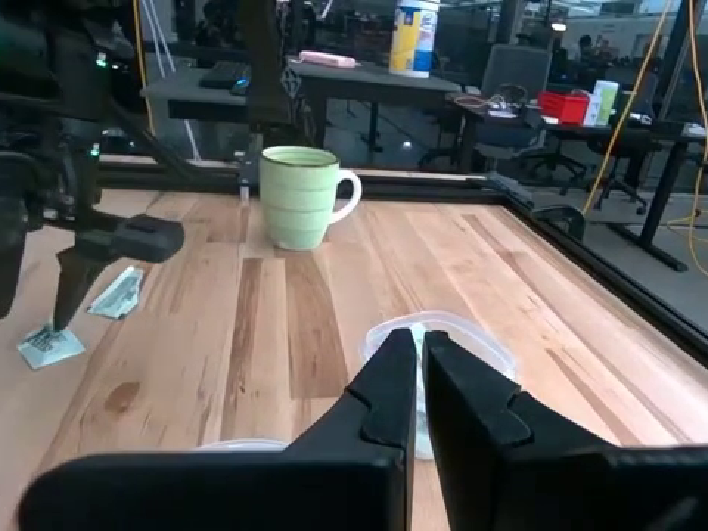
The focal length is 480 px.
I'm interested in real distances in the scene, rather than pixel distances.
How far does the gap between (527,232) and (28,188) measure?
1.986 feet

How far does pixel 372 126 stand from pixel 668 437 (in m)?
3.75

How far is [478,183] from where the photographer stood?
2.767 ft

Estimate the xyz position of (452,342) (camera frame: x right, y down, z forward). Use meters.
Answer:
(0.021, 0.016, 0.098)

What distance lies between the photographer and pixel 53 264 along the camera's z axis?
0.47 metres

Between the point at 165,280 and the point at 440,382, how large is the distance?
433 millimetres

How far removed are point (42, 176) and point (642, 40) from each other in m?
4.40

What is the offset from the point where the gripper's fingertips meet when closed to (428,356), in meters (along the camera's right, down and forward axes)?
(-0.002, -0.002, -0.017)

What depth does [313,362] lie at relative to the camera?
0.37 metres

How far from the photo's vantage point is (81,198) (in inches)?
12.38

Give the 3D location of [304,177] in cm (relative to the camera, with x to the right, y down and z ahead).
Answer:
(-5.2, -9.4, 51.0)

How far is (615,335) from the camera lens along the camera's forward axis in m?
0.45

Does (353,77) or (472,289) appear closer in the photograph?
(472,289)

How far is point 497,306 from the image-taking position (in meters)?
0.48

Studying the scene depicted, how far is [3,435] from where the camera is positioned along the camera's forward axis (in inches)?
11.18

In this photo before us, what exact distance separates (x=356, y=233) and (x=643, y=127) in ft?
9.88

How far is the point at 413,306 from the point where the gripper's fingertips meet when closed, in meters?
0.36

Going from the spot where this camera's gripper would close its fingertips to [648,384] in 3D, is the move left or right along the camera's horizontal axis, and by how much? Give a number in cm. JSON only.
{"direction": "right", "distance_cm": 22.9}

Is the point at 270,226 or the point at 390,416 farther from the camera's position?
the point at 270,226

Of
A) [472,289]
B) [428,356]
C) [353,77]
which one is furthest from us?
[353,77]

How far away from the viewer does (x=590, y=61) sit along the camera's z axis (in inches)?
141.90

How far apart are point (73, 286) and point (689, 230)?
4.35 m

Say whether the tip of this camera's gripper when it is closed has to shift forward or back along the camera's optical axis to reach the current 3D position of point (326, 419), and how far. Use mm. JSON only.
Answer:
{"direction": "back", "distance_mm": 43}

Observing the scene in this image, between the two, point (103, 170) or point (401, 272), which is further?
point (103, 170)

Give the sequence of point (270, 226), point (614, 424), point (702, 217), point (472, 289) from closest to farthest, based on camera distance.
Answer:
point (614, 424)
point (472, 289)
point (270, 226)
point (702, 217)

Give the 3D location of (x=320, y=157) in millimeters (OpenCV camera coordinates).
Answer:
(-38, -129, 568)

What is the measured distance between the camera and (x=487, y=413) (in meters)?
0.07
